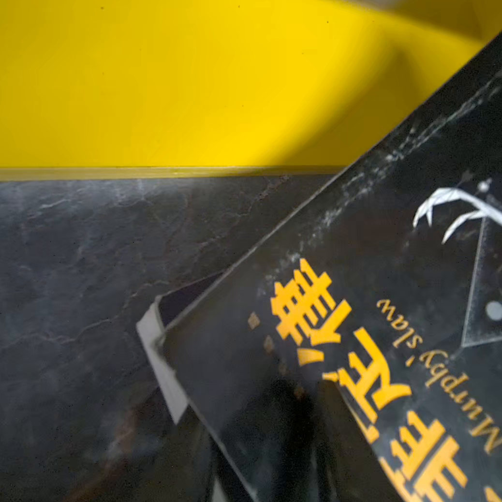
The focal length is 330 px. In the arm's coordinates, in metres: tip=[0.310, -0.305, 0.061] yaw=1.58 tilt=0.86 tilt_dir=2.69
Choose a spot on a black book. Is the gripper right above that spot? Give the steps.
Black book: pixel (489, 280)
Where the gripper would land: (258, 405)
Offset right in the image: about 0.082 m
Offset up in the image: about 0.034 m
Image right, in the arm's axes = (cos(yaw), sin(yaw)) = (cos(1.58), sin(1.58)) = (-0.009, 1.000)
Image up, in the arm's axes = (-sin(yaw), cos(yaw)) = (-1.000, -0.009)
Move = offset right * image right + offset up * image up = 0.082 * (-0.009, 1.000) + 0.034 * (-1.000, -0.009) = (-0.035, 0.082) m
Target = tip + move = (0.310, -0.305) + (-0.035, 0.082) = (0.275, -0.223) m
Distance to move = sqrt((-0.035)^2 + 0.082^2) = 0.089 m
Lined up (within 0.02 m)? 0.089 >= 0.02, so no
